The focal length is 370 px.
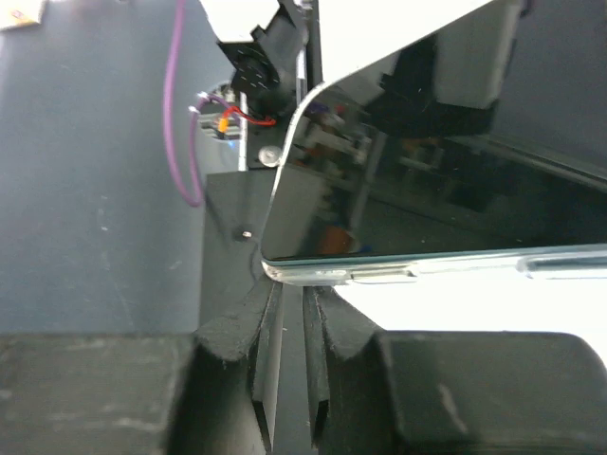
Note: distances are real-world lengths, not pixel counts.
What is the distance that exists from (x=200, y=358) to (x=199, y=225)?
0.449 metres

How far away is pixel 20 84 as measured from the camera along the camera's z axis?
1.915 ft

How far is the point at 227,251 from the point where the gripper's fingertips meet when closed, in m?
0.314

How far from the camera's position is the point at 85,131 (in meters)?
0.538

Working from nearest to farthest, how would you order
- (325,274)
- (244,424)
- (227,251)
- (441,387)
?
(441,387)
(244,424)
(325,274)
(227,251)

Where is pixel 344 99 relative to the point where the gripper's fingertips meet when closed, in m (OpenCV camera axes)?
(0.021, -0.071, 0.005)

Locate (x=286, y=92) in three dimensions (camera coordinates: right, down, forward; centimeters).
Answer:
(-1.8, -16.5, 46.0)

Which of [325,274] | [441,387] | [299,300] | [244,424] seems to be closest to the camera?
[441,387]

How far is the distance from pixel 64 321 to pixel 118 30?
0.452 meters

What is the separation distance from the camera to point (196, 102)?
20.75 inches

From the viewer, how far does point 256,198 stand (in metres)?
0.468

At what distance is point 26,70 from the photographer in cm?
59.2

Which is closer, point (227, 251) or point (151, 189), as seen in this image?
point (227, 251)

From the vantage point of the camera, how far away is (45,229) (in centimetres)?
49.5

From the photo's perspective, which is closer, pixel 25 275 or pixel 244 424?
pixel 244 424

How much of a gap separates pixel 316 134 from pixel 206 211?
0.344m

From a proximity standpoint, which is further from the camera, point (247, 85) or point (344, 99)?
point (247, 85)

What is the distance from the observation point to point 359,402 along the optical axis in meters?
0.039

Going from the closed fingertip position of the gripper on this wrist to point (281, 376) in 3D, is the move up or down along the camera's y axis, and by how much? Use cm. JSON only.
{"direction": "down", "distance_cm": 14.2}

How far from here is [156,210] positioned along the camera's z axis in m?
0.482

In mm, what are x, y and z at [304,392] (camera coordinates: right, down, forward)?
(4, 175, 390)

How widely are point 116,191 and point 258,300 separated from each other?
1.532 feet

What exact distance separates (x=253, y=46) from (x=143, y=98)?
25.5cm

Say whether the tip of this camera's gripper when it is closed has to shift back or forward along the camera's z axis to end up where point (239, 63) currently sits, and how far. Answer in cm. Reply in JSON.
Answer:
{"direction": "forward", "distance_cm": 24.7}

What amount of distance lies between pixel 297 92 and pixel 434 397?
0.515m

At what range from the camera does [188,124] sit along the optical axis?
0.518 m

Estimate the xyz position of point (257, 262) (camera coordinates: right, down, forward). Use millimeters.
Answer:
(-52, 42, 442)
